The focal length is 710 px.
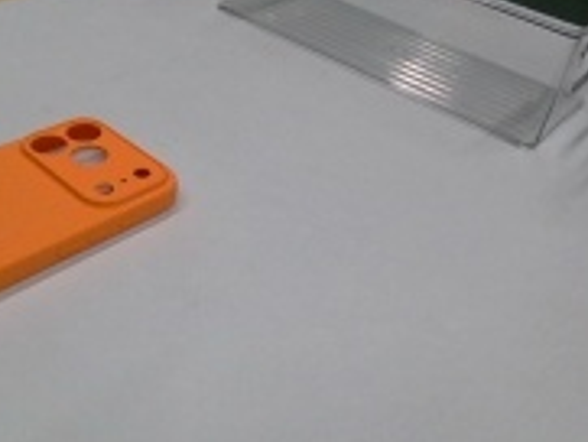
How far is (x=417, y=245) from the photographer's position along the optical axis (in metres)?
0.33

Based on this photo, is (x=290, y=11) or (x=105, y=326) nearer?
(x=105, y=326)

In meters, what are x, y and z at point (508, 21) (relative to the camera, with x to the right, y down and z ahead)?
(0.118, -0.110, 0.386)

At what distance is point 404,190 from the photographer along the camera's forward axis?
359 millimetres

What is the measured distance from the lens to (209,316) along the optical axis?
27.1cm

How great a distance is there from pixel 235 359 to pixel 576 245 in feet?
0.60

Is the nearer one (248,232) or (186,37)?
(248,232)

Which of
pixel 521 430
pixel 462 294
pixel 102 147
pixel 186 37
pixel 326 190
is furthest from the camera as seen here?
pixel 186 37

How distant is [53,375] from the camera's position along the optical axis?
9.40 inches

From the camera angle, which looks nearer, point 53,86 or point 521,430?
point 521,430

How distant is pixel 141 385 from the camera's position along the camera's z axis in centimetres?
24.1

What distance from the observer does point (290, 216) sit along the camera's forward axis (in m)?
0.33

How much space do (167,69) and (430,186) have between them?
0.582 feet

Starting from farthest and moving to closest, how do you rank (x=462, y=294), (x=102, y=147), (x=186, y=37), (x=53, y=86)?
(x=186, y=37)
(x=53, y=86)
(x=102, y=147)
(x=462, y=294)

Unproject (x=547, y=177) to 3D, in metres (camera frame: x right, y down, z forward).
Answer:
(0.138, -0.024, 0.389)

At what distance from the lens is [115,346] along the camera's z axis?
9.96 inches

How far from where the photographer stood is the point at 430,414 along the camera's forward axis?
0.25 meters

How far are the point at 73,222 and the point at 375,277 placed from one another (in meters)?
0.13

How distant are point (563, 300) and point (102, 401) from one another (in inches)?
7.72

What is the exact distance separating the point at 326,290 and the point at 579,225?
0.485 ft

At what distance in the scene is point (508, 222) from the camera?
350mm

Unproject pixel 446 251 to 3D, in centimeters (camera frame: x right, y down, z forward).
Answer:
(6.9, 1.4, 32.4)

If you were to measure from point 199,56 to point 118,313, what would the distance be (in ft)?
0.76
